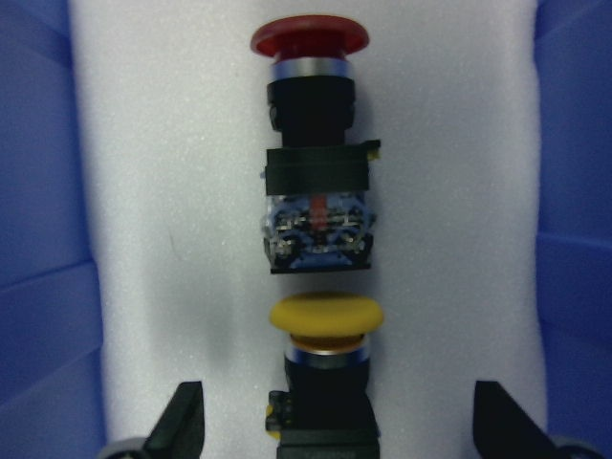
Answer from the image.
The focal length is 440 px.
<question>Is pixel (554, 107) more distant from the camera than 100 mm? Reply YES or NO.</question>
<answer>YES</answer>
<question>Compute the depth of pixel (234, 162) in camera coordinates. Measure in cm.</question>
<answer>roughly 16.7 cm</answer>
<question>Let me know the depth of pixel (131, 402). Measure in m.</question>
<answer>roughly 0.172 m</answer>
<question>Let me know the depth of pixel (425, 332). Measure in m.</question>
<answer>roughly 0.171 m</answer>
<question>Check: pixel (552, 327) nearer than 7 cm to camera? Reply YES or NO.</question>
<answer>NO</answer>
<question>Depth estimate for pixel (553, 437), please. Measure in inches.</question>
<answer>roughly 6.4 in</answer>
